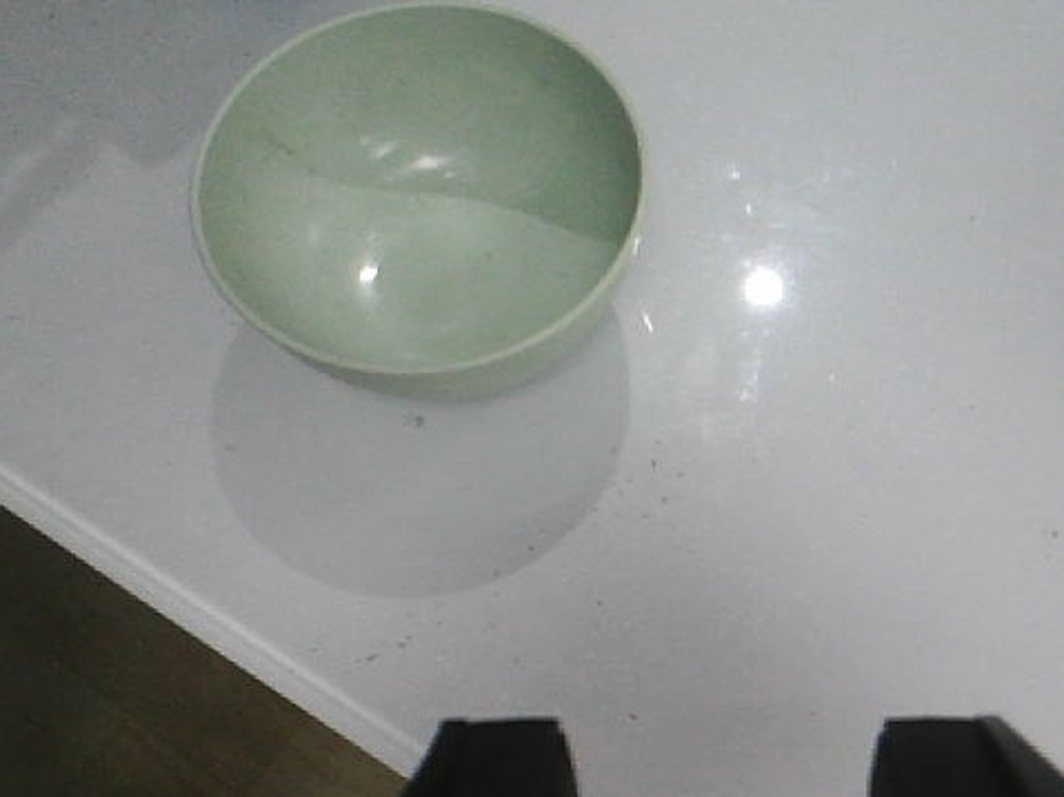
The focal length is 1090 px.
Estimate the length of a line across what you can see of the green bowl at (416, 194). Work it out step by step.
Real size ~ 12.9 cm
Edge pixels: (198, 164), (636, 223)
Size in the image = sqrt((636 - 198)**2 + (223 - 164)**2) = 442 px
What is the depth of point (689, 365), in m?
0.372
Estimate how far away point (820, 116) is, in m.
0.413
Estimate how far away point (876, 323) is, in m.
0.381
